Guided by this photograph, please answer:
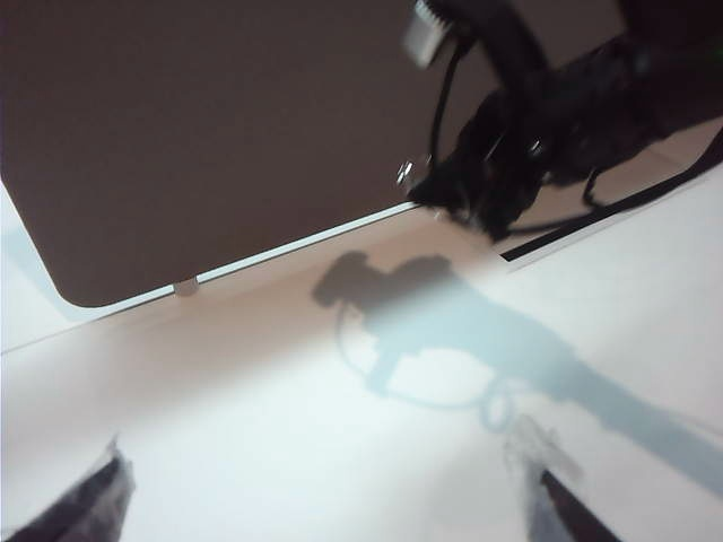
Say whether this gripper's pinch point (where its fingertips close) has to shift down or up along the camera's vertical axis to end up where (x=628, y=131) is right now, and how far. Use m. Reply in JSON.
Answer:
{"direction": "up", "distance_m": 0.106}

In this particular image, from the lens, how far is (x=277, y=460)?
1.285 feet

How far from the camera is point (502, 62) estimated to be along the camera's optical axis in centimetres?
26.5

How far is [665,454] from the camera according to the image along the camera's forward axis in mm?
411

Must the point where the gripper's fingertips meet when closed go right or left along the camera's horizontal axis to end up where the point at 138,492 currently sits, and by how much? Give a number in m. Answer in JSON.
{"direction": "left", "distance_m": 0.157}

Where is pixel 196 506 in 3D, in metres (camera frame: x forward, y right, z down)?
(0.365, -0.124, 0.166)

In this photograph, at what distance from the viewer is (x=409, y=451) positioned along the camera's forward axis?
0.402 metres

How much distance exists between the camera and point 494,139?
280mm

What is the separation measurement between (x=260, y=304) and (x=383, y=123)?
0.218 meters

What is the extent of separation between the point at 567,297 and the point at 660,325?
90 mm

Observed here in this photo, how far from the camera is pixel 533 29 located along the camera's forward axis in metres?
0.548

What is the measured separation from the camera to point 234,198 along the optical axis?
18.34 inches

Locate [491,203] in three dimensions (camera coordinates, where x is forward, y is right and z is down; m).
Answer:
(0.243, 0.057, -0.032)

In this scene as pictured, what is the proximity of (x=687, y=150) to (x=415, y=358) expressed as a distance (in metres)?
0.600

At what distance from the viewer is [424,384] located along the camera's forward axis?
448 millimetres

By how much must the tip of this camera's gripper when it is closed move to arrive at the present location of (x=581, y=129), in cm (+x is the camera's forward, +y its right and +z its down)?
(16.1, 11.4, -10.9)

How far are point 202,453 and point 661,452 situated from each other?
361mm

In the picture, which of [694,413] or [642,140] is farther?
[694,413]

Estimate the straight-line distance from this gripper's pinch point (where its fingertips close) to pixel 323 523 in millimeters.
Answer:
300

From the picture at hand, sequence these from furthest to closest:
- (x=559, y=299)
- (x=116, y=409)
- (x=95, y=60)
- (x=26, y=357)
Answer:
(x=559, y=299) → (x=26, y=357) → (x=116, y=409) → (x=95, y=60)

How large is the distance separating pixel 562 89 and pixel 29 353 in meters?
0.470

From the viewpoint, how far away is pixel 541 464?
0.399 meters

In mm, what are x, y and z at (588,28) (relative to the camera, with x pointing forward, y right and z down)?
(594, 250, -281)

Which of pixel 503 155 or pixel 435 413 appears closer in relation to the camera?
pixel 503 155

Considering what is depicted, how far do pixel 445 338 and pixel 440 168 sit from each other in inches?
8.35

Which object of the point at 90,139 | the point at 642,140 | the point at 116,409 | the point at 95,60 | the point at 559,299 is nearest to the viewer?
the point at 642,140

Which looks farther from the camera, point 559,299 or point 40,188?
point 559,299
